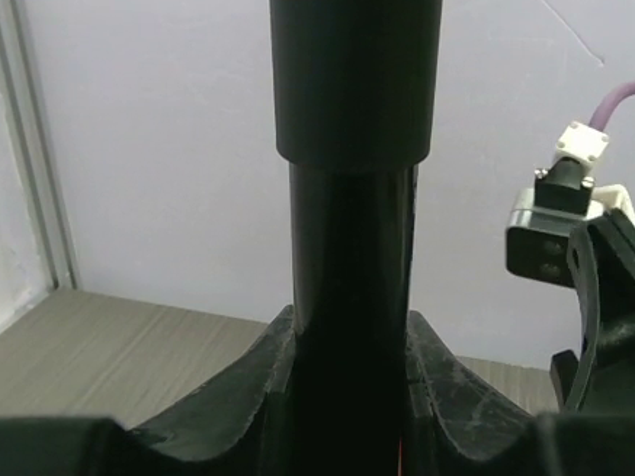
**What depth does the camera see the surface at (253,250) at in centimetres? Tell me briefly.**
Maybe 71.1 cm.

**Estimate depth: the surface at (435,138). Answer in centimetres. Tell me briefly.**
Its depth is about 59.9 cm.

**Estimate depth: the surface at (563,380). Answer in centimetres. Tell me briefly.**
Estimated at 26.0 cm.

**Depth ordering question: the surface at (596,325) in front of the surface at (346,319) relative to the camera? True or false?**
False

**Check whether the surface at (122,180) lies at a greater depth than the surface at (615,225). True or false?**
True

